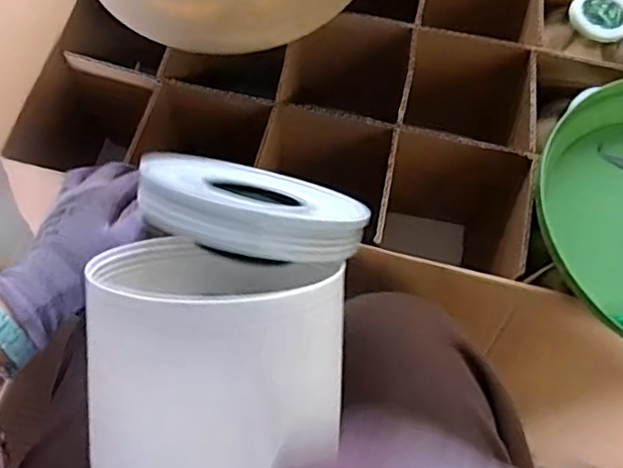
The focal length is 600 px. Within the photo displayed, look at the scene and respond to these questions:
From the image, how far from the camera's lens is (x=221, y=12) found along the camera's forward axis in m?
0.436

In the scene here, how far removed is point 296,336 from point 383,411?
0.139 meters

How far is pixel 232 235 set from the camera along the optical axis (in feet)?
1.027

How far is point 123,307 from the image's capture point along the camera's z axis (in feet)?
0.913

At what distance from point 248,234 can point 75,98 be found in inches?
15.01

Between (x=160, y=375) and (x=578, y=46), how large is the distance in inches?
20.50

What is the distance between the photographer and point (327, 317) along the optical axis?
0.966 ft

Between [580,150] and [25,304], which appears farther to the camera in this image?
[580,150]

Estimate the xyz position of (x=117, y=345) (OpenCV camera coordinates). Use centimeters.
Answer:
(-9.0, 4.9, 28.2)

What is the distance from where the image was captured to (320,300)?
284 millimetres

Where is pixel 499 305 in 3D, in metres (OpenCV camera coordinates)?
(0.147, 0.052, 0.494)

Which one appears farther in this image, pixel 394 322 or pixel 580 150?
pixel 580 150

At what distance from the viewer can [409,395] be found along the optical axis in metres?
0.390

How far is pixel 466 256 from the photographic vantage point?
2.172 feet

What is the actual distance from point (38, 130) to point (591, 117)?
0.502m

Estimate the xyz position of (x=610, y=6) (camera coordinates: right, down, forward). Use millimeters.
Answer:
(283, -218, 558)

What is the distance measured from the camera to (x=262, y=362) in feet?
0.874

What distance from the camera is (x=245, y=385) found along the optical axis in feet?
0.873

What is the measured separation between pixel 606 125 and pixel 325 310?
13.93 inches

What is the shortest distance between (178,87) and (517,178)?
31.6 centimetres
